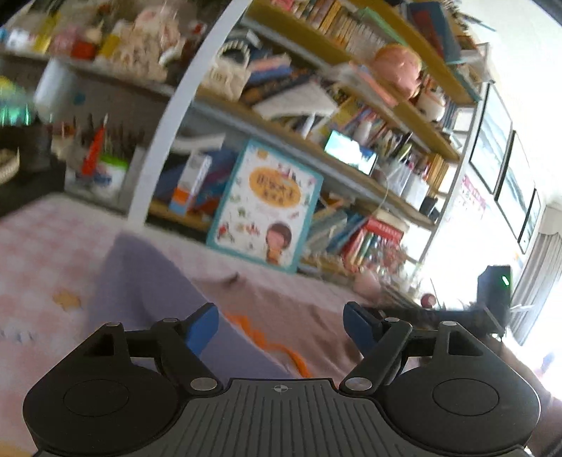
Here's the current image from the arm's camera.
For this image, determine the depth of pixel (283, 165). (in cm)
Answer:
roughly 66.5 centimeters
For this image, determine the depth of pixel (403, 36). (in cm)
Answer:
roughly 66.6 centimeters
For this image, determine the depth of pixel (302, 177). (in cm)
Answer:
roughly 68.9 centimeters
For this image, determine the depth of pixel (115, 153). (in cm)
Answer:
roughly 59.5 centimeters
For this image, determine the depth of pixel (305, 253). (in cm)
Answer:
roughly 72.9 centimeters
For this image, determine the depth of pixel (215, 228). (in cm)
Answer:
roughly 58.9 centimeters
